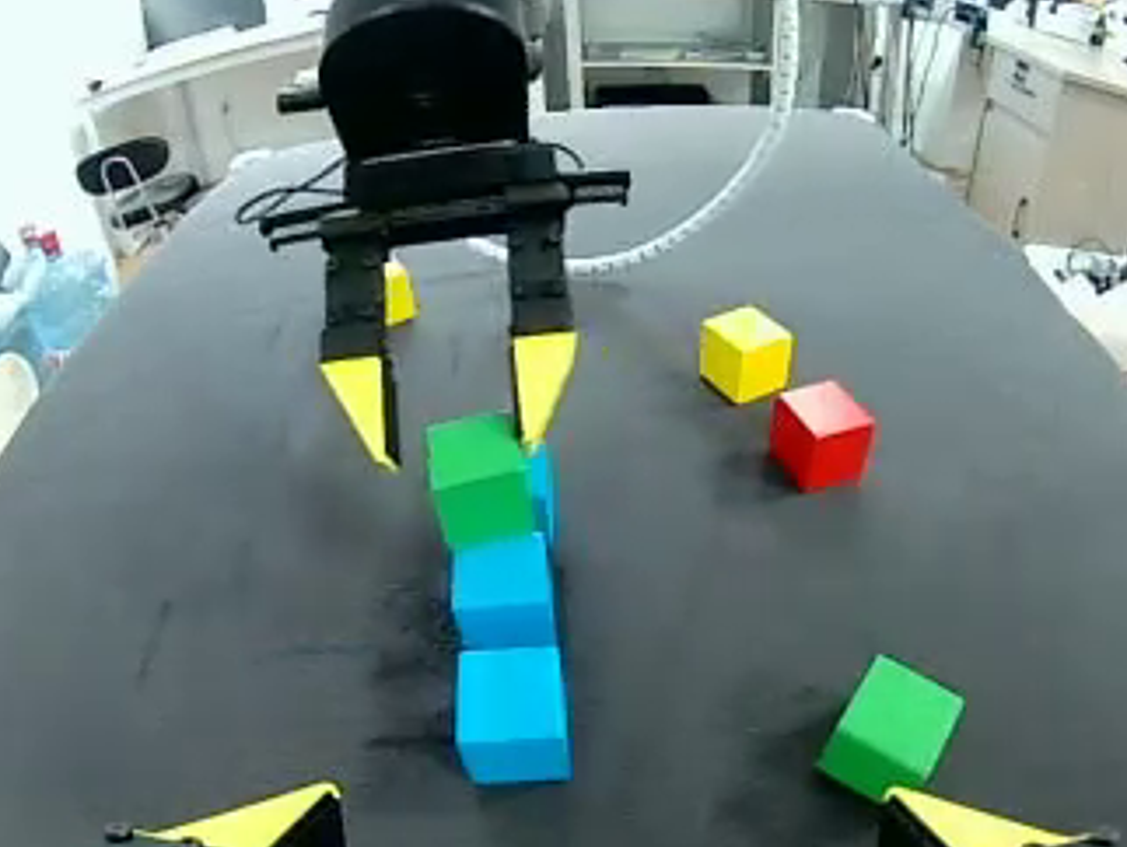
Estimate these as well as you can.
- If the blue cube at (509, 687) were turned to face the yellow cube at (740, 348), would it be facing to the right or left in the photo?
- Right.
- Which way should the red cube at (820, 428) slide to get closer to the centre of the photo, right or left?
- Left.
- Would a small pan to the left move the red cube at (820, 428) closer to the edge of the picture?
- Yes.
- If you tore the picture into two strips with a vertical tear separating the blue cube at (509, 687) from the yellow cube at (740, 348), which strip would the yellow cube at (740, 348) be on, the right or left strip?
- Right.
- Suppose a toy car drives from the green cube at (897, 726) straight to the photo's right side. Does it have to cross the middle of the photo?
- No.
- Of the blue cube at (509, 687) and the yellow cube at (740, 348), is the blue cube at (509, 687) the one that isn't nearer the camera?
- No.
